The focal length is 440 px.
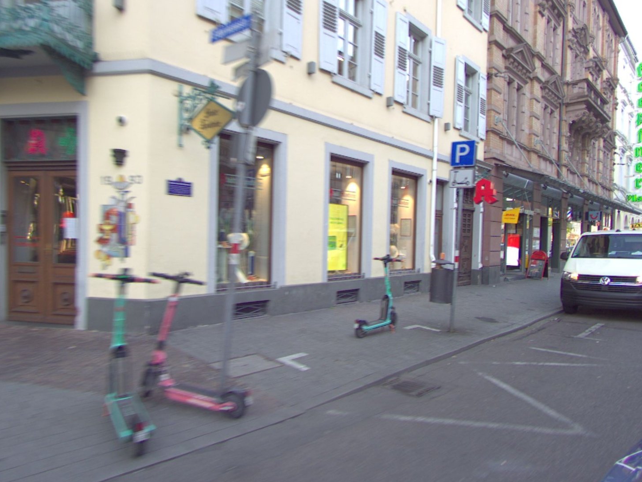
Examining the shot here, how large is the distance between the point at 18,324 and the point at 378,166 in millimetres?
7796

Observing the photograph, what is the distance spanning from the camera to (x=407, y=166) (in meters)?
11.5

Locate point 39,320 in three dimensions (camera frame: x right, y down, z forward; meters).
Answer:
(-4.34, 1.18, 6.37)

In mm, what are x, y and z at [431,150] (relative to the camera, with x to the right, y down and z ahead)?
(2964, -2363, 12334)

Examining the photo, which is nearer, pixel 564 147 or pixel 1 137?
pixel 1 137

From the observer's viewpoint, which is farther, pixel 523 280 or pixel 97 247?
pixel 523 280

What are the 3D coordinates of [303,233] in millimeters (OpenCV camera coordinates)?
(-347, -137, 8515)

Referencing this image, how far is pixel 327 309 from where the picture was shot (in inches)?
343

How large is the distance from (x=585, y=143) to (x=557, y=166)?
545cm

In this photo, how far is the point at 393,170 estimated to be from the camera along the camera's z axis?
36.4 feet

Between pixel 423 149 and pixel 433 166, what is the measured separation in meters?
0.77

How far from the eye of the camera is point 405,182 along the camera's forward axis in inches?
490

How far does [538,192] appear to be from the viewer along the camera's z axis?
1859 centimetres

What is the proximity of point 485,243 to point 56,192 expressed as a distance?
43.2 ft

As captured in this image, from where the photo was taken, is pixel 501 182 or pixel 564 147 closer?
pixel 501 182

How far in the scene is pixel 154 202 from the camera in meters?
6.12

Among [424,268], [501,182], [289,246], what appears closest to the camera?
[289,246]

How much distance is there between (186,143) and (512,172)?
44.0 feet

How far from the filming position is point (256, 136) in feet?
13.8

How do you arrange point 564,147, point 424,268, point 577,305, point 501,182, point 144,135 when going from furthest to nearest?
point 564,147 > point 501,182 > point 424,268 > point 577,305 > point 144,135

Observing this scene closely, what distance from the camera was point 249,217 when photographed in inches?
320

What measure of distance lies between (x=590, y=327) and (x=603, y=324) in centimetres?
69

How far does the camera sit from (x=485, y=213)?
15315 millimetres
